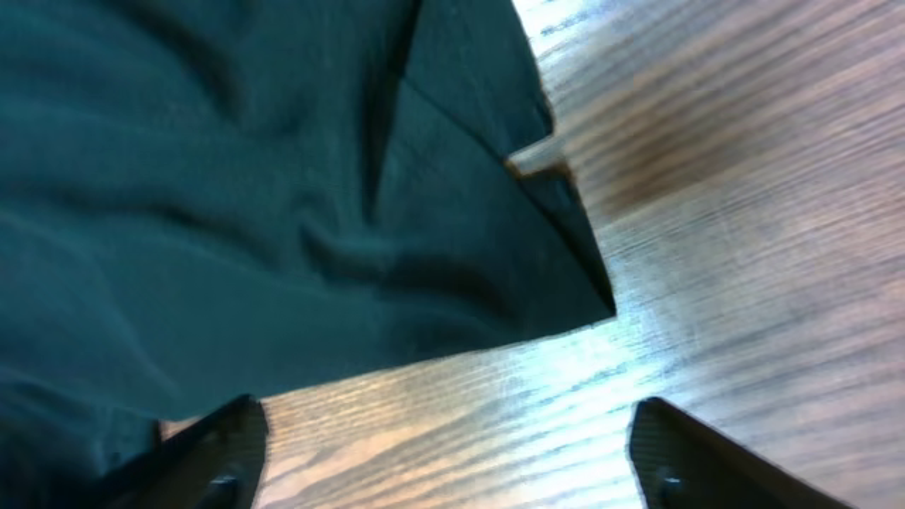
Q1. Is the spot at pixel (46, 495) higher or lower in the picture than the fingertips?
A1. Lower.

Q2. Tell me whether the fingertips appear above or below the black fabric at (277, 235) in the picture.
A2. Below.

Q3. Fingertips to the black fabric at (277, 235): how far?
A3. 9.9 centimetres.

